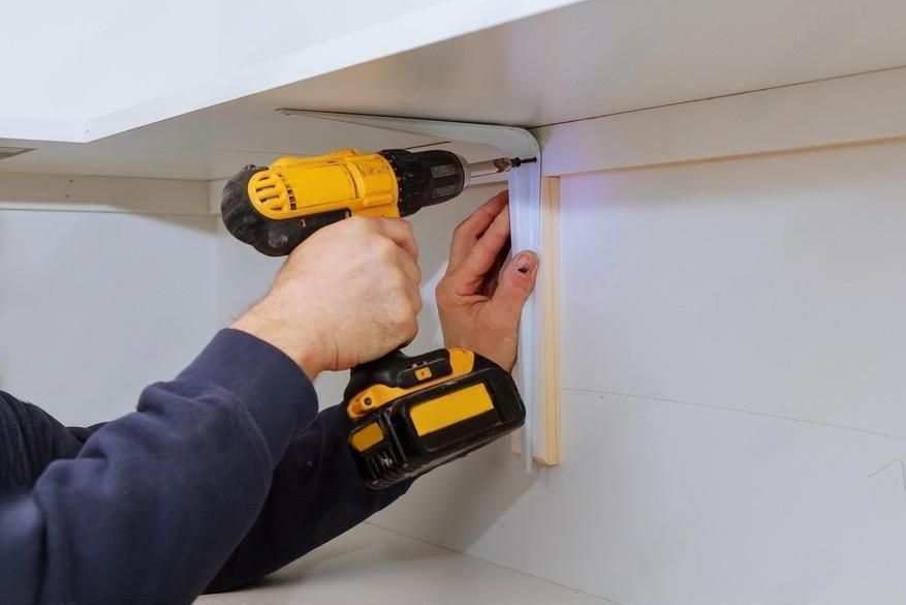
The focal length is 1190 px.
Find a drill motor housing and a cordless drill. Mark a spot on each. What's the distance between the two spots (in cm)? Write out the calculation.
Drill motor housing: pixel (334, 191), depth ≈ 78.2 cm
Cordless drill: pixel (393, 383), depth ≈ 80.6 cm
Difference across the image ≈ 13.3 cm
Depth difference = 80.6 - 78.2 = 2.4 cm
Straight-line distance = sqrt(difference across the image^2 + depth difference^2) = sqrt(13.3^2 + 2.4^2) = 13.5 cm
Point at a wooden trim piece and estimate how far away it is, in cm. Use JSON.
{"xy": [549, 328], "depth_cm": 91.1}
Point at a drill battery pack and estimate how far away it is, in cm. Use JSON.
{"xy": [427, 411], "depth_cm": 80.3}
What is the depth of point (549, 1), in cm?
57.3
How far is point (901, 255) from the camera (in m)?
0.721
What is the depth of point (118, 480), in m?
0.619
